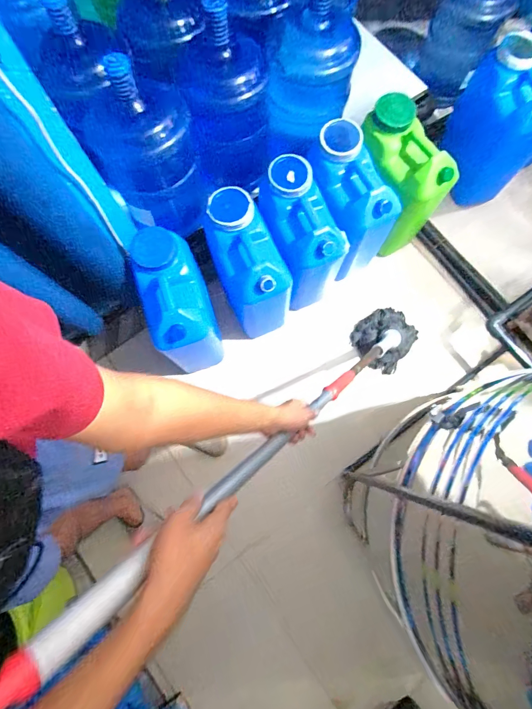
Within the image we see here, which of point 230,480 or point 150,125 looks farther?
point 150,125

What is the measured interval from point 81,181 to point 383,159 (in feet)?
2.637

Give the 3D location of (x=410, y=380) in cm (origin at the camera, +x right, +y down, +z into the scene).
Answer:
(49.8, 9.0, 123.7)

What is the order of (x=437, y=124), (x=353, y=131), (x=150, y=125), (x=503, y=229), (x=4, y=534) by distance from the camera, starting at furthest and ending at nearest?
(x=503, y=229) > (x=437, y=124) > (x=353, y=131) > (x=150, y=125) > (x=4, y=534)

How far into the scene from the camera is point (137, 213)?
3.381ft

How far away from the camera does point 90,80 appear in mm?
860

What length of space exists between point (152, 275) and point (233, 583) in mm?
1077

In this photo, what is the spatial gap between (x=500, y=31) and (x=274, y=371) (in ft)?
4.372

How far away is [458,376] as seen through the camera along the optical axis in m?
1.232

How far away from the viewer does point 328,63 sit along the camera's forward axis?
34.80 inches

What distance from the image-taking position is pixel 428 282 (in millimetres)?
1301

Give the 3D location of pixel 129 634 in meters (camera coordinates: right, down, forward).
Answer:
(-0.105, 0.215, 0.275)

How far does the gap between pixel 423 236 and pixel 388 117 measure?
0.455m

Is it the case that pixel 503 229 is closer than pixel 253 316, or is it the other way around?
pixel 253 316

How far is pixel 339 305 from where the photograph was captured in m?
1.296

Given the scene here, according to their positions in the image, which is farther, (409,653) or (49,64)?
(409,653)

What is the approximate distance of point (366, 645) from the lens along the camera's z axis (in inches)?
42.12

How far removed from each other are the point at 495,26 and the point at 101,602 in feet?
5.808

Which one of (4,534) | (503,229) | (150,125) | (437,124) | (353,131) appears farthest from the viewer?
(503,229)

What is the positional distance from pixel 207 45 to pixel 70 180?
476mm

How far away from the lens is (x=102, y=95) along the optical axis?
2.855 ft

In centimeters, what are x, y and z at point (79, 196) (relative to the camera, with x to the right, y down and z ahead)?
(-42.5, -35.9, 81.7)

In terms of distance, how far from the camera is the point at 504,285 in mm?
1825
